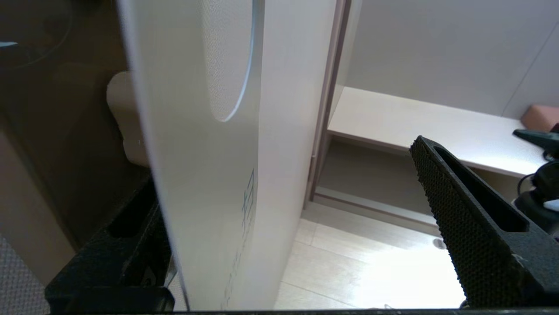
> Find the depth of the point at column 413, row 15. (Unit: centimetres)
125.4cm
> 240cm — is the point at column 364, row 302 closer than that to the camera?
yes
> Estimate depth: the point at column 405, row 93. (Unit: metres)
1.445m
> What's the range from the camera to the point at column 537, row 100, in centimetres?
128.5cm
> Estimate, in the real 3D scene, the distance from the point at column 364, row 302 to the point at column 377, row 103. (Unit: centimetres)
87.7cm
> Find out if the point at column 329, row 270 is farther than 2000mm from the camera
no
